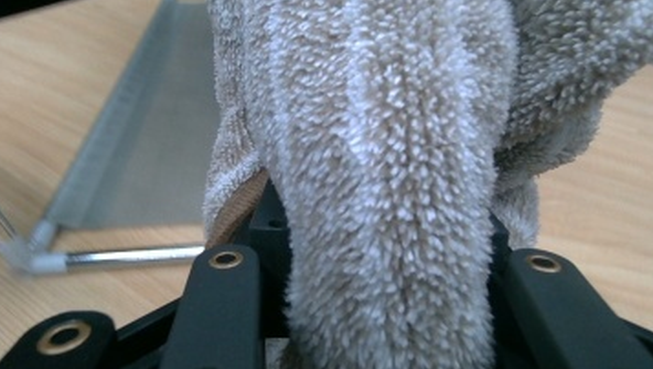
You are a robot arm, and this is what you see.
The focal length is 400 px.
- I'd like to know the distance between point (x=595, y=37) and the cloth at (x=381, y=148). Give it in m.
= 0.046
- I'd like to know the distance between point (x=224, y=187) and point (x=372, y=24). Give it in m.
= 0.051
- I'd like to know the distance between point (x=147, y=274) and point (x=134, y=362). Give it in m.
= 0.165
